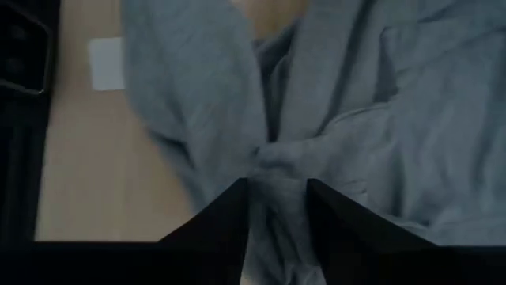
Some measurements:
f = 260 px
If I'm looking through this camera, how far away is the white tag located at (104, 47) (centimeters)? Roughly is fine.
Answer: 17 centimeters.
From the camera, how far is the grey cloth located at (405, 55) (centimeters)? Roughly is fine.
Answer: 21 centimeters.
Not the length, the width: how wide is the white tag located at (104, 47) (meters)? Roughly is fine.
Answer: 0.02 meters.
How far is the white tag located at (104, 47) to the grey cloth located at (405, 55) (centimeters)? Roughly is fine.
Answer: 23 centimeters.
